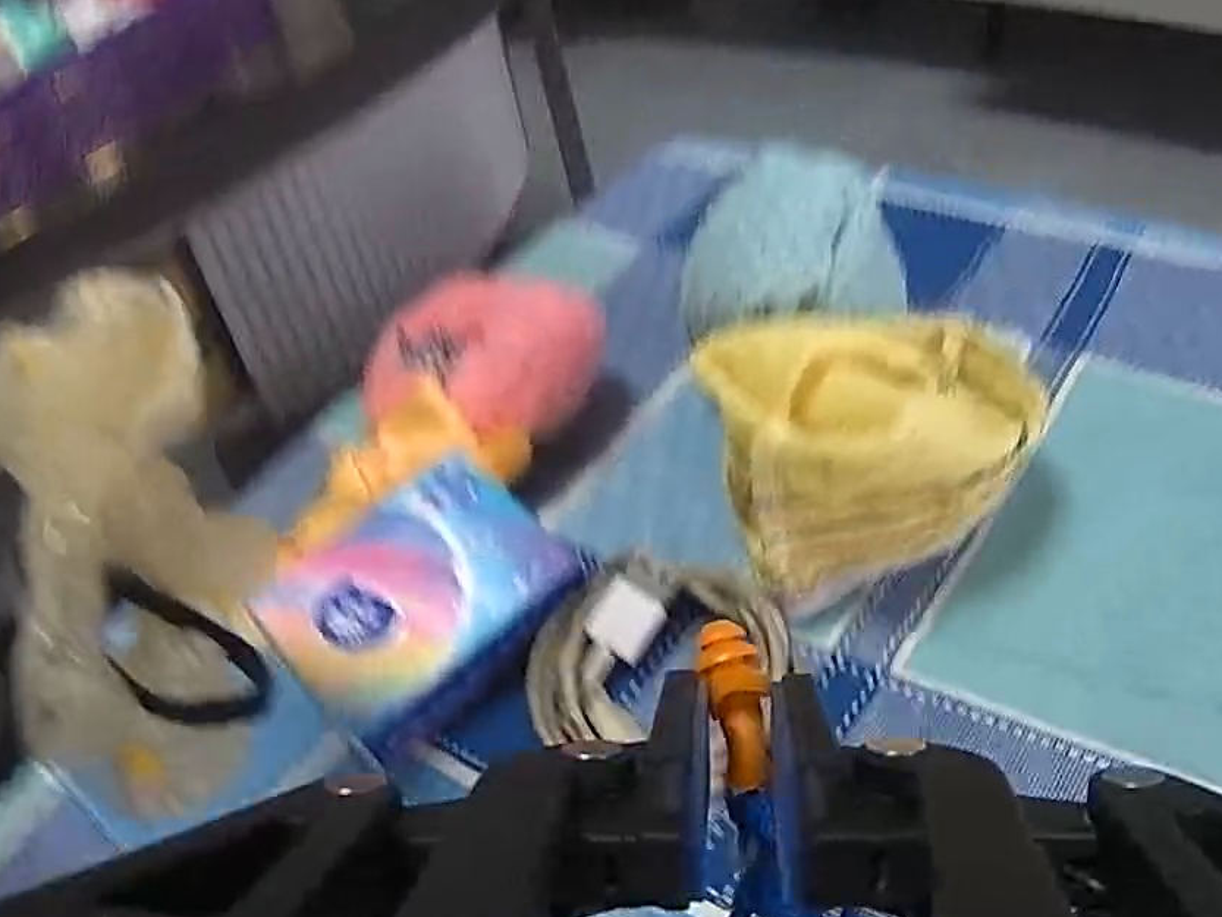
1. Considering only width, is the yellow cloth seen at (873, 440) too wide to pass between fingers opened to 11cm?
no
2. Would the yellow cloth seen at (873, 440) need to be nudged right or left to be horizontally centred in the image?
left
